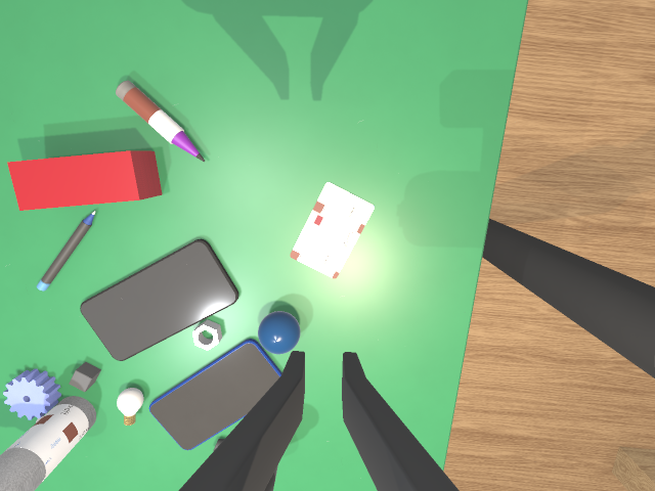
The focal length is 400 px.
The marker at x=156, y=117 lies at roughly 14.5 in from the camera.
The distance between the lens and the ball at x=278, y=332 is 15.2 in.
The depth of the pen at x=66, y=253 is 16.0 in.
The depth of the nut at x=203, y=340 is 16.8 in.
From the lens, the block at x=85, y=179 is about 13.8 in away.
The estimated depth of the card at x=332, y=230 from the camera is 15.9 in.
Along the camera's viewing axis, the phone at x=160, y=300 is 16.4 in out.
